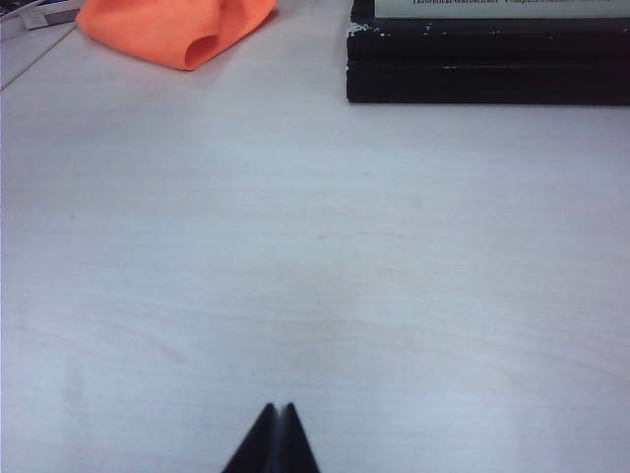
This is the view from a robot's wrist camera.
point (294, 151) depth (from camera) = 31.1 cm
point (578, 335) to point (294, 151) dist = 20.1 cm
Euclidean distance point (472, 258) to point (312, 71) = 23.4 cm
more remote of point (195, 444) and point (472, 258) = point (472, 258)
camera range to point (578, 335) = 20.1 cm
